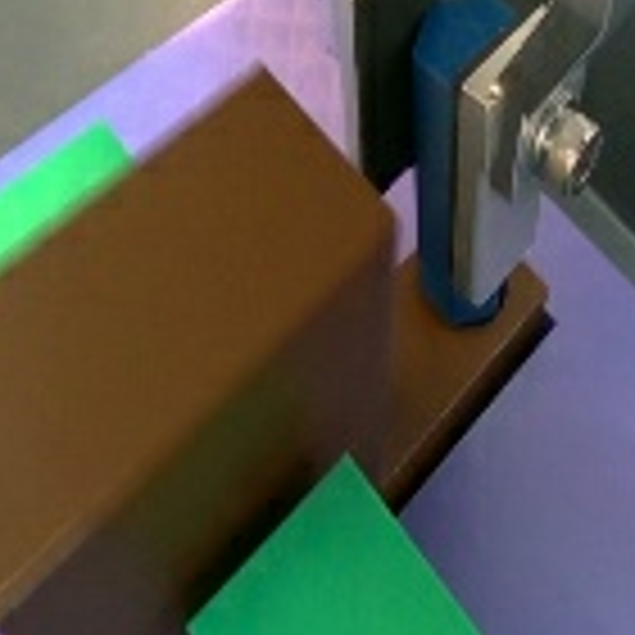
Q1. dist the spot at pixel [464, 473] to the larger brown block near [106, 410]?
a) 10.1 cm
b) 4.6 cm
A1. a) 10.1 cm

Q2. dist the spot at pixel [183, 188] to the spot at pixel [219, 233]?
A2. 0.8 cm

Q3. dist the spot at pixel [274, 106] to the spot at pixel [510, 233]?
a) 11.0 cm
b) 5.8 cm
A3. b) 5.8 cm

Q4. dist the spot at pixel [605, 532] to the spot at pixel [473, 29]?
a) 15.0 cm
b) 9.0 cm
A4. b) 9.0 cm

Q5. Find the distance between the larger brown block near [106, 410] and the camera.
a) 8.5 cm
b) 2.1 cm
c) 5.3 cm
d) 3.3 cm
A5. a) 8.5 cm

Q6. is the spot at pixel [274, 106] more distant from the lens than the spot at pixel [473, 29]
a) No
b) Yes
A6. a) No

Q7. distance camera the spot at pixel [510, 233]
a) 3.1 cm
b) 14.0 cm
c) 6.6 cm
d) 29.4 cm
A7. b) 14.0 cm

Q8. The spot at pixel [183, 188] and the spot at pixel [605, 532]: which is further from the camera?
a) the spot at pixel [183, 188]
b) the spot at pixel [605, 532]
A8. b) the spot at pixel [605, 532]

